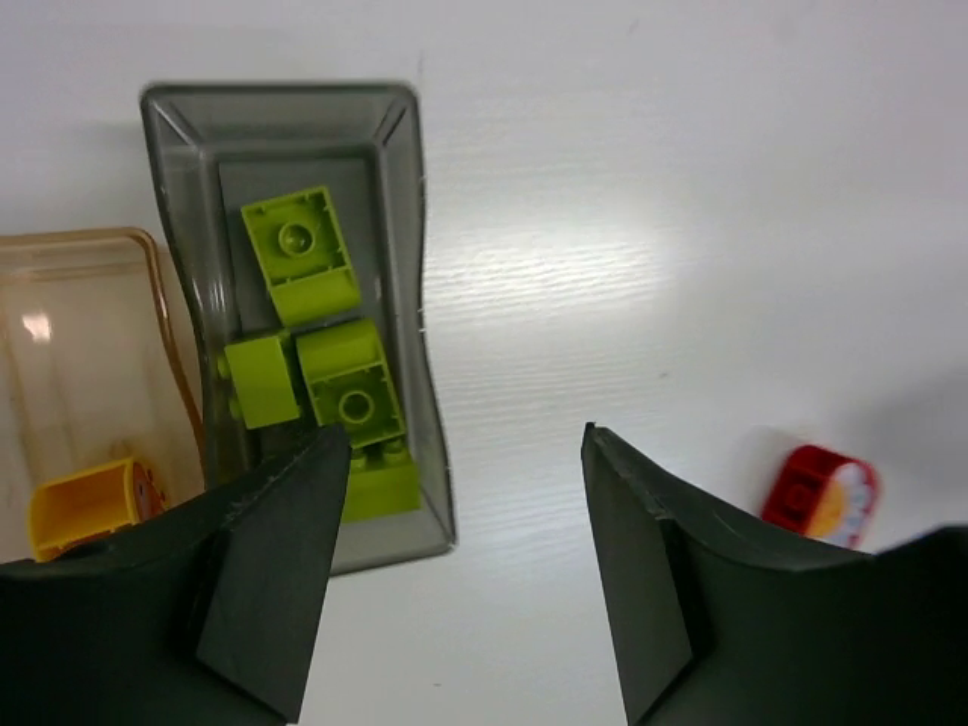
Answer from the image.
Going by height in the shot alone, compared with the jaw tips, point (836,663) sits lower.
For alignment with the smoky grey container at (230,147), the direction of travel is left.
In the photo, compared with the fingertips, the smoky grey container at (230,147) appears higher.
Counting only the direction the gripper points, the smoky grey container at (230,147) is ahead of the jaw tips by 0.130 meters.
